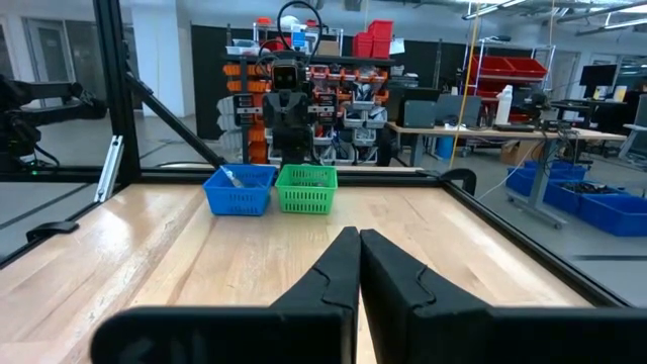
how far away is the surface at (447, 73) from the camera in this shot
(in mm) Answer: around 4218 mm
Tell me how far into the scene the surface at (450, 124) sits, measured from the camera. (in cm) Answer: around 230.5 cm
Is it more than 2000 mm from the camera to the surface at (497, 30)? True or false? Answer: true
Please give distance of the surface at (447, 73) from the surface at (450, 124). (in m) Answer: around 2.268 m
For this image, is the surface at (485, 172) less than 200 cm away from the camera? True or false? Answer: false
